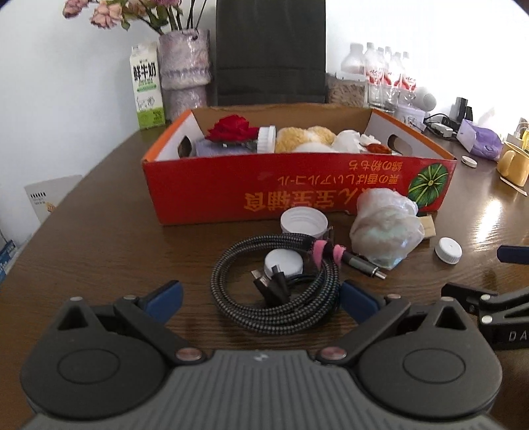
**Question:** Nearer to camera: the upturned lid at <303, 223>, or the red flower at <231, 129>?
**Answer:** upturned lid

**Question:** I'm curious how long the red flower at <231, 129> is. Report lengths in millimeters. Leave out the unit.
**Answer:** 61

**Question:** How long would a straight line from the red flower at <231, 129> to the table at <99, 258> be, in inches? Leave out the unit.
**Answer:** 7.8

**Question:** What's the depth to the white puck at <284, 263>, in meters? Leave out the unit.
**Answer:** 0.184

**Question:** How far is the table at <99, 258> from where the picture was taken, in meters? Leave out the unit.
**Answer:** 0.204

